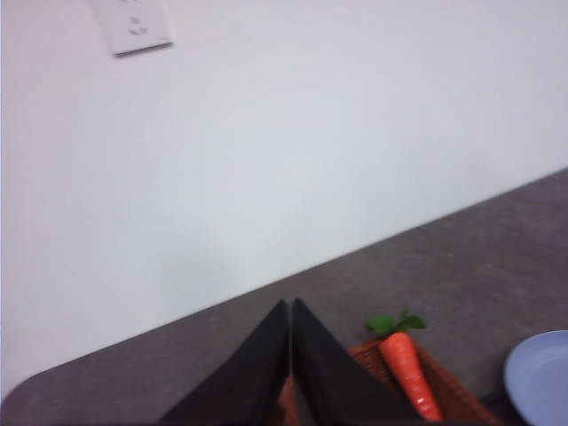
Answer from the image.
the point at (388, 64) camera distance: 76.8 centimetres
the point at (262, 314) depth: 75.8 centimetres
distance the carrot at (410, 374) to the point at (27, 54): 67.0 centimetres
